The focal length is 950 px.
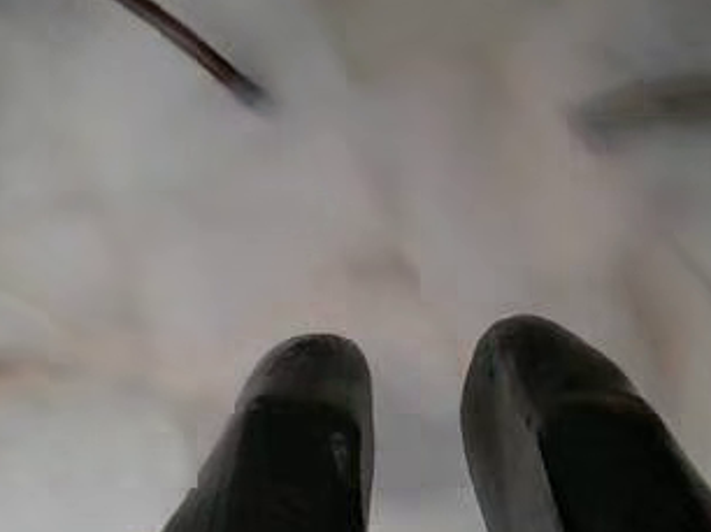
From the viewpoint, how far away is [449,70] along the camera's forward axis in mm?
933

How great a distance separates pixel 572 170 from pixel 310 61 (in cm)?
30.9

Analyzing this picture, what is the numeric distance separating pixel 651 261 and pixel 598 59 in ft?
0.674

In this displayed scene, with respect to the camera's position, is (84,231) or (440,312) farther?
(84,231)

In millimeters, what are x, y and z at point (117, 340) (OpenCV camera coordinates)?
(-234, 74, 920)

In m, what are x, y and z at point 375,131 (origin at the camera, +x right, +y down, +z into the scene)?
(0.019, -0.131, 0.929)

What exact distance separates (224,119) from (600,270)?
424 mm

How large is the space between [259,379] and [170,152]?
3.083 feet

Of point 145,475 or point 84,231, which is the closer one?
point 145,475

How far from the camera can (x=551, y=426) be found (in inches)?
2.83

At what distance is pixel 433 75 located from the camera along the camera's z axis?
937mm

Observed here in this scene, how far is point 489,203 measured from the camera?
34.02 inches

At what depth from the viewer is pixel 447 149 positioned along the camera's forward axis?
0.896 metres

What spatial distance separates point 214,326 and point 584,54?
43.4 centimetres

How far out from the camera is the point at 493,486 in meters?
0.086

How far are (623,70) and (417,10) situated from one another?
226 millimetres

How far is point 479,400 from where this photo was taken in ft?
0.299

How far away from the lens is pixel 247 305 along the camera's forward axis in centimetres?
88.8

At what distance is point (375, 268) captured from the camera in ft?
2.842

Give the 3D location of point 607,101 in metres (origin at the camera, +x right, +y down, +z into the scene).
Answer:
(0.232, -0.151, 0.874)
